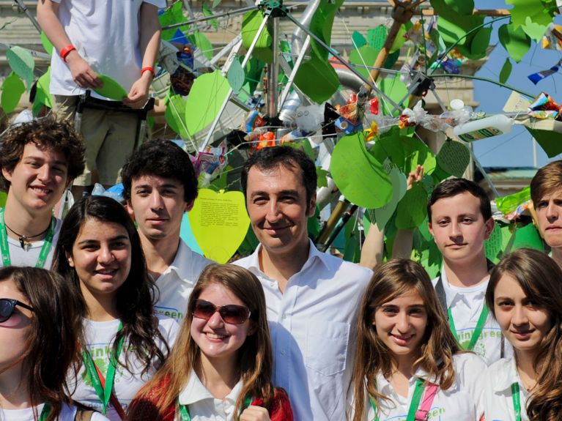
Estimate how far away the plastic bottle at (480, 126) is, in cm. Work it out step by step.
Edge pixels: (455, 135), (513, 120)
Physical size ≈ 32.7 cm
Size in the image = √((513 - 455)² + (135 - 120)²) = 60 px
Focal length ≈ 870 px
Distance = focal length × physical size / size in the image = 870 × 32.7 / 60 = 474.2 cm
